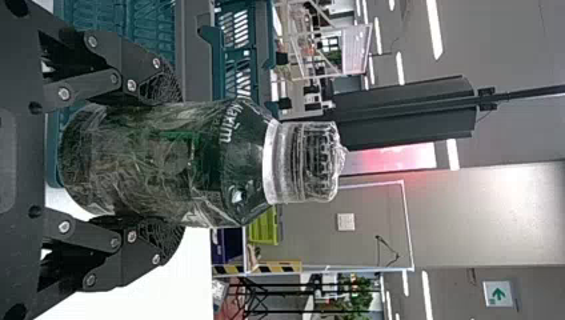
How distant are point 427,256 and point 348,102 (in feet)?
4.298

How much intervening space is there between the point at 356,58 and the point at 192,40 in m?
2.146

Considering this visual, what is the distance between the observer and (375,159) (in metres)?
2.316

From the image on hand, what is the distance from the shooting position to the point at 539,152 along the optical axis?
2.276 meters

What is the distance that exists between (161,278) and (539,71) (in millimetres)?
2909

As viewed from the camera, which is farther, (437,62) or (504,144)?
(437,62)

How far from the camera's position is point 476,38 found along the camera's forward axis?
10.223ft

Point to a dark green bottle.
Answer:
(167, 160)

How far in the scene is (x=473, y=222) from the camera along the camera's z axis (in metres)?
2.047

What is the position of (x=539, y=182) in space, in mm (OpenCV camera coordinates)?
(1762, 163, 2004)

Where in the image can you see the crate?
(223, 67)

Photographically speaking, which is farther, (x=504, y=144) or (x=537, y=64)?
(x=504, y=144)

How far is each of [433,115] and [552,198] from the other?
126.4cm

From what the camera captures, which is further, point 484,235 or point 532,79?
point 532,79

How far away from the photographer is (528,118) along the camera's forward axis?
2375 mm

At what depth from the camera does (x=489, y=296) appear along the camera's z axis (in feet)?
9.240

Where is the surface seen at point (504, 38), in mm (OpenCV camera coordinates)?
(2007, -1114, 2645)

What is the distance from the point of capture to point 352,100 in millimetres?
1621

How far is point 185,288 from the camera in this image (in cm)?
69.1
